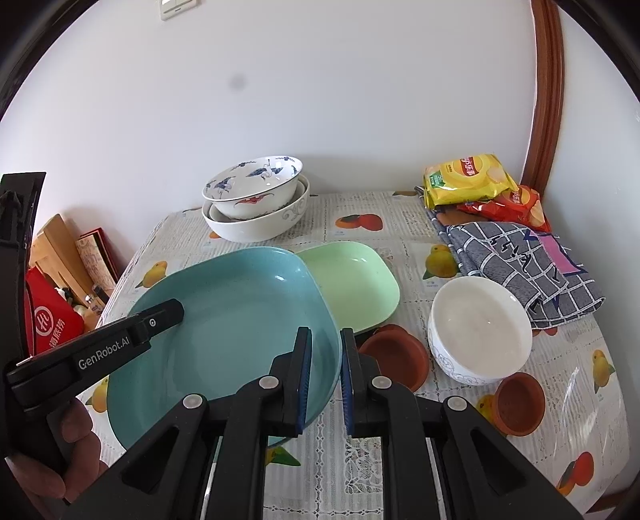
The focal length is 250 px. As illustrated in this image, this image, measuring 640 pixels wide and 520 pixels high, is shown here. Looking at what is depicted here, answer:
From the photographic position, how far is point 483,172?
1.165ft

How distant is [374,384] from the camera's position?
2.94 inches

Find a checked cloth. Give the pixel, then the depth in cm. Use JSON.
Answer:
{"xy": [520, 260], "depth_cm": 29.2}

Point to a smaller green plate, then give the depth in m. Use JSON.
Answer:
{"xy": [351, 280], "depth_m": 0.337}

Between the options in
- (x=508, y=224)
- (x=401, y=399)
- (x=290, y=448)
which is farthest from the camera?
(x=508, y=224)

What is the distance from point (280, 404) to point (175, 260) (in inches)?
16.91

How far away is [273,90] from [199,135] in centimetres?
18.8

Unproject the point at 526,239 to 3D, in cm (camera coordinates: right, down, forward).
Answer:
(32.9, -5.5, 30.1)

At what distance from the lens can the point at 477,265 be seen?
28.2cm

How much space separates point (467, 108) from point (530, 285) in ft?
1.378

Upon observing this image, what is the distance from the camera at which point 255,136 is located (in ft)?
1.441

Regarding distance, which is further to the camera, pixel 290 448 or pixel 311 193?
pixel 311 193

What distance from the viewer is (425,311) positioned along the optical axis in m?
0.291

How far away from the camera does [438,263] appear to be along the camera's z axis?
34.4 cm

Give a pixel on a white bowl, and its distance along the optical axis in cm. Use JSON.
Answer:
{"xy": [480, 327], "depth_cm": 24.2}

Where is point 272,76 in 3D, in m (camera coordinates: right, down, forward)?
(-0.102, -0.379, 0.356)

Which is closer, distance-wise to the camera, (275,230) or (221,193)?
(275,230)

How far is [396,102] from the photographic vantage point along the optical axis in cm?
39.5

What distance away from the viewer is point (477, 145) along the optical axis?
0.442 meters

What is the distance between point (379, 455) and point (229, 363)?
166 millimetres
